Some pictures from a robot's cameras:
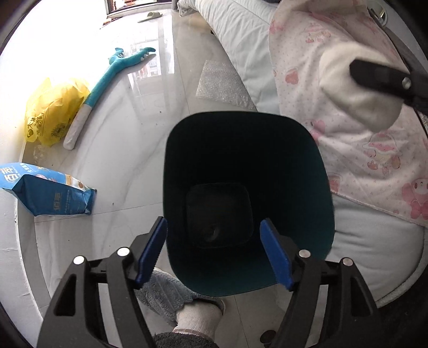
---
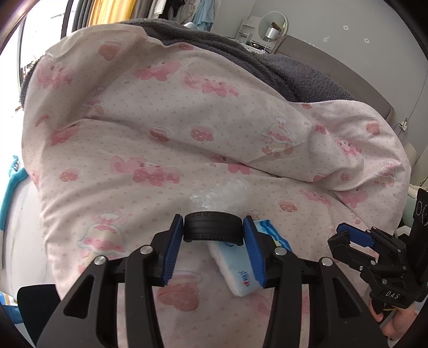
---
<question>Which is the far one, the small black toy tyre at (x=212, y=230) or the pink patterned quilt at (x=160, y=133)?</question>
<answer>pink patterned quilt</answer>
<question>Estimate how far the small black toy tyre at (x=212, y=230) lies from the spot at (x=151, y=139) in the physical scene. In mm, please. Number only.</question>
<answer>160</answer>
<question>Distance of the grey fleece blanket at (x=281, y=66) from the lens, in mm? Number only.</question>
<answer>283</answer>
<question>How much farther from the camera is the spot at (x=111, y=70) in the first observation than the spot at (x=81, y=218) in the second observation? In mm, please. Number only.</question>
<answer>411</answer>
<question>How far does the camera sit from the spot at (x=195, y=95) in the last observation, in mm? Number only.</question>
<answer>193</answer>
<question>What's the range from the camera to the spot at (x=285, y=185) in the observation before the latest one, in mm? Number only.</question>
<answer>300</answer>
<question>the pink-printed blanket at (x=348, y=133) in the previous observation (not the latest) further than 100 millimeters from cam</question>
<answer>Yes</answer>
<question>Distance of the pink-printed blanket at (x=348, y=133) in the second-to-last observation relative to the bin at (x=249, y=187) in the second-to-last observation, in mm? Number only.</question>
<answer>310</answer>
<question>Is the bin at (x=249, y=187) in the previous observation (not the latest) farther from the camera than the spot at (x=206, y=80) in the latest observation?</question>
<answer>Yes</answer>
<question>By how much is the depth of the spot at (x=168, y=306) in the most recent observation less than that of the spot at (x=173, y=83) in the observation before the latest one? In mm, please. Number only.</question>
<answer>489</answer>
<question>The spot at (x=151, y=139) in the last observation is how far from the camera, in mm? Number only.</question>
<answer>211</answer>
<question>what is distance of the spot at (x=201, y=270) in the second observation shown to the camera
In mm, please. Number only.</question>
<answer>113</answer>
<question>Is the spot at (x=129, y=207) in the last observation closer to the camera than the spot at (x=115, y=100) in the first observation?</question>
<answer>Yes</answer>
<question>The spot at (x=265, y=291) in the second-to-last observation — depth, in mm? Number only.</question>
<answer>394</answer>
